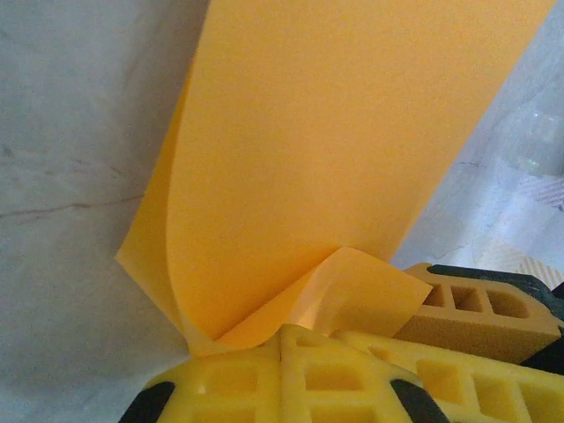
hey which is further back, pixel (89,401) or pixel (364,304)
Answer: Pixel (364,304).
Tell me the distance between the camera and pixel (431,275).
Answer: Roughly 0.117m.
Check whether pixel (501,337) lies at a greater depth than pixel (255,236). Answer yes or no.
Answer: Yes.
depth of pixel (463,182) relative to pixel (121,342), how much more
Answer: Roughly 0.084m.
